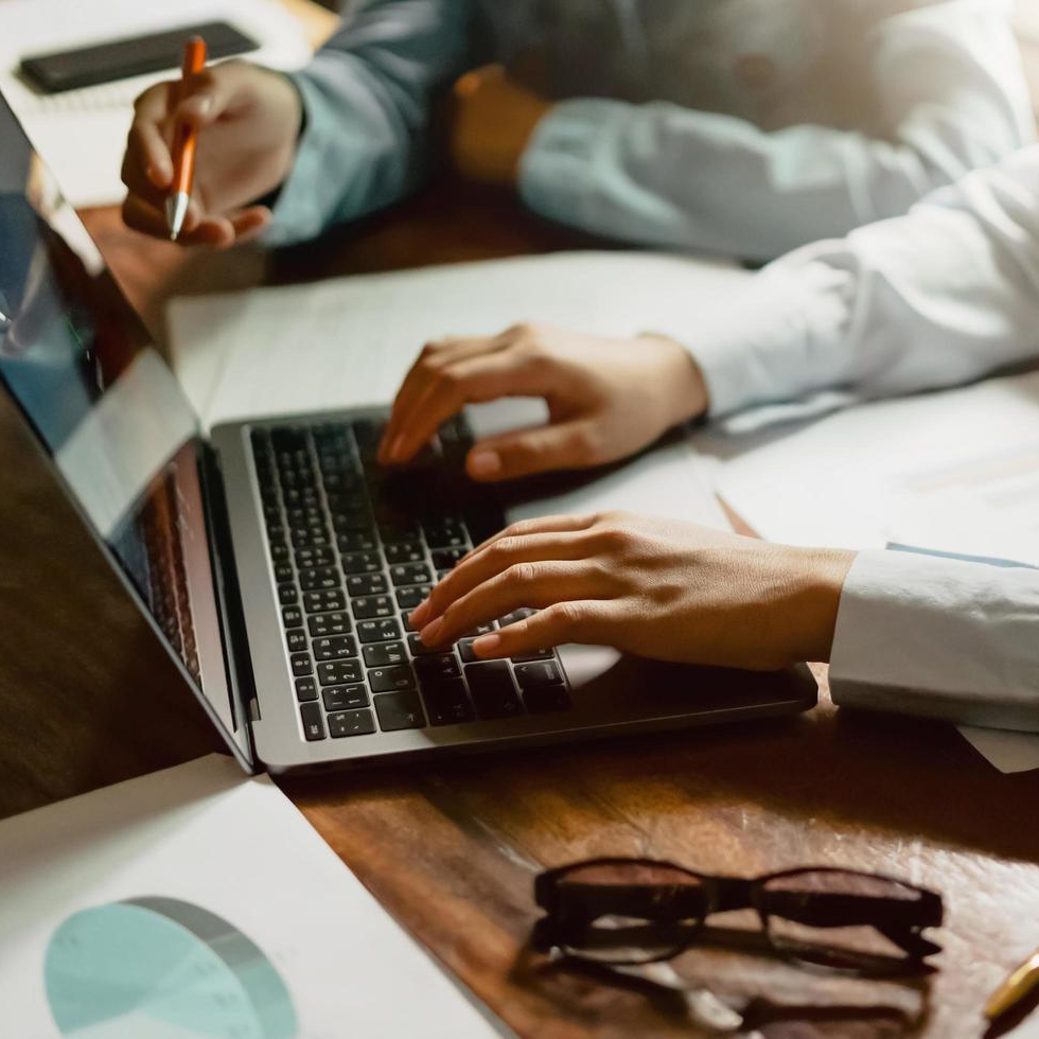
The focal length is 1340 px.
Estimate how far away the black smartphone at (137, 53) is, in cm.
131.7
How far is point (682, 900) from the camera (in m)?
0.57
